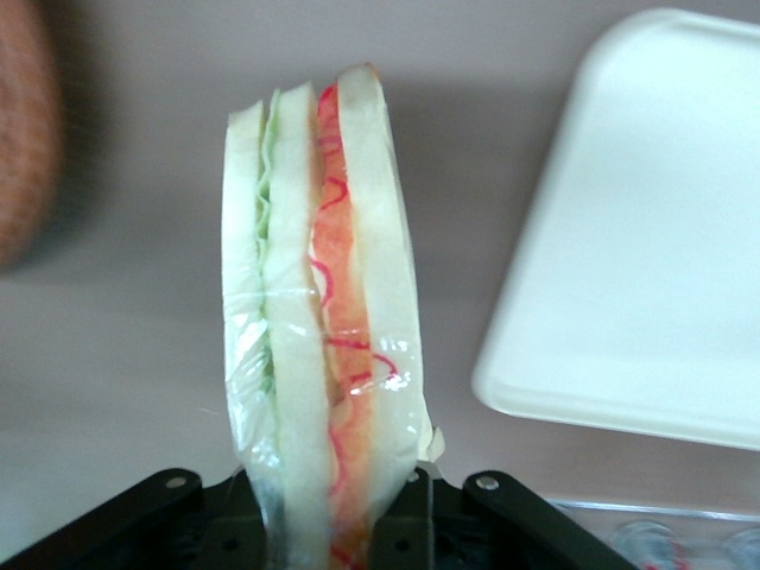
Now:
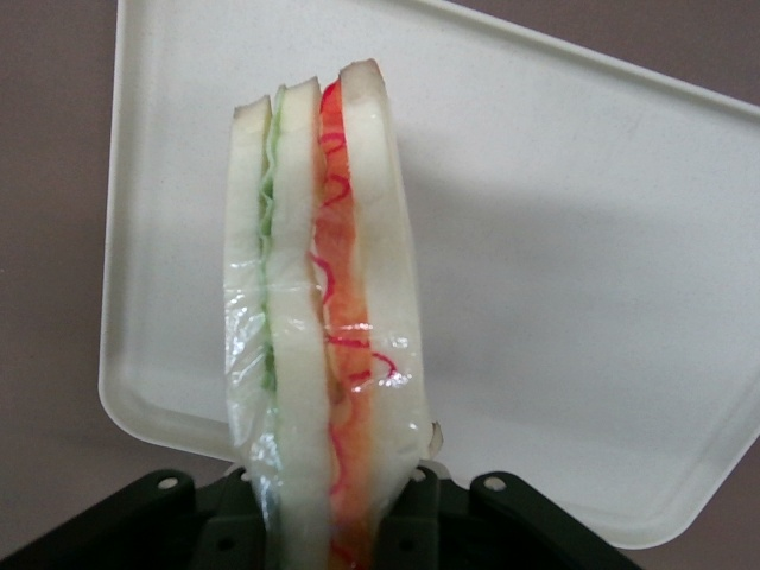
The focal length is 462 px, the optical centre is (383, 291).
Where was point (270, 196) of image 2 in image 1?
moved
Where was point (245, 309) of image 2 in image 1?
moved
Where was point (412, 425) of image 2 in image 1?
moved
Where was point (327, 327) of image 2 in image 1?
moved
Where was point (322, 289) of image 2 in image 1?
moved
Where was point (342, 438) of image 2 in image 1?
moved
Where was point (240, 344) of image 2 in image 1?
moved
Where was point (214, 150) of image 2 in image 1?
[607, 184]
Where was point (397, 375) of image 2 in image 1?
moved
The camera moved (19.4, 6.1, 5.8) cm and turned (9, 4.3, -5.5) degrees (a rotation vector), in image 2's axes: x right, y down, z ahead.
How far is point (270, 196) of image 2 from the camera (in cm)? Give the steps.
Match in image 1: it moved, so can't triangulate
Depth ≈ 11.2 cm
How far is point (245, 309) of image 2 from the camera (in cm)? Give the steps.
Match in image 1: it moved, so can't triangulate
Depth ≈ 10.8 cm
